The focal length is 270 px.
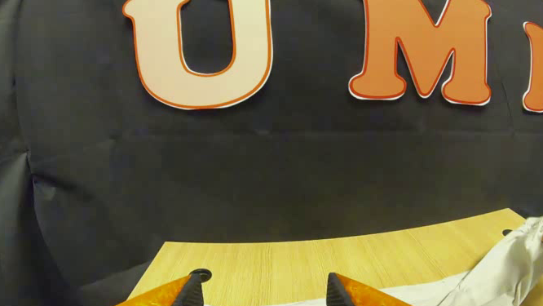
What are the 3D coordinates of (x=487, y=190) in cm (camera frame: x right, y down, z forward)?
(63.4, 11.2, 56.1)

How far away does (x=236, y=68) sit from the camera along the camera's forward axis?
469mm

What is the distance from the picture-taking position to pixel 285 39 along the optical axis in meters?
0.44

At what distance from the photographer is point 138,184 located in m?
0.56

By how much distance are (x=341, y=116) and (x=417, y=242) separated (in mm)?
409

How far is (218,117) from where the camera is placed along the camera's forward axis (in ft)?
1.68

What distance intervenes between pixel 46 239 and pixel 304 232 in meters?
0.66

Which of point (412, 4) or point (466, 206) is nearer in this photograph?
point (412, 4)

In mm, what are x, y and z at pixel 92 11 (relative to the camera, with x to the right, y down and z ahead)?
(-405, -381, 408)

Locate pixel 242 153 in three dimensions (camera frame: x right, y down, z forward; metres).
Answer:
(-0.060, 0.000, 0.539)

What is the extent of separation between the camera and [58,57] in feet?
1.33

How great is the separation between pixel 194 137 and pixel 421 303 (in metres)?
0.59

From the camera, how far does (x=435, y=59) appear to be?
429 mm

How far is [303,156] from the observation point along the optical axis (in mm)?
535

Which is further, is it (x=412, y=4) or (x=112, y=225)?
(x=112, y=225)

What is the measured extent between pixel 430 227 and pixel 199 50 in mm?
751

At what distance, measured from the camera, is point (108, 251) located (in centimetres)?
55.7

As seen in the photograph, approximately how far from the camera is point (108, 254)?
1.820 ft

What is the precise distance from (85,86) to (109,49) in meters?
0.11

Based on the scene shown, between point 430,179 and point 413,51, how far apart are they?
34.0 cm
